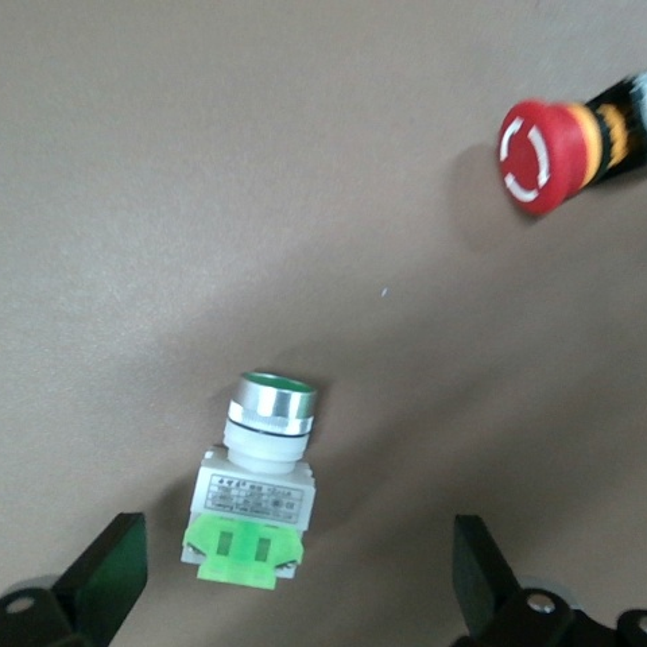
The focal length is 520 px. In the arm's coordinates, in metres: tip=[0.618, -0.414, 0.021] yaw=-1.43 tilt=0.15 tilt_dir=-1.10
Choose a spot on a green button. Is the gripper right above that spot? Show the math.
Green button: pixel (254, 492)
Where the gripper would land: (301, 526)
Gap right in the picture ≈ -0.014 m
Gap up in the picture ≈ 0.012 m
Picture right, in the arm's axes = (cos(yaw), sin(yaw)) = (cos(-1.43), sin(-1.43)) = (0.140, -0.990)
Picture up, in the arm's axes = (-sin(yaw), cos(yaw)) = (0.990, 0.140)
Move = gap right × picture right + gap up × picture up = -0.014 × (0.140, -0.990) + 0.012 × (0.990, 0.140) = (0.010, 0.016) m
Target = tip + move = (0.618, -0.414) + (0.010, 0.016) = (0.628, -0.398) m
Length of the move = √(0.010² + 0.016²) = 0.019 m
Lined up (within 0.02 m)? 0.019 < 0.02, so yes
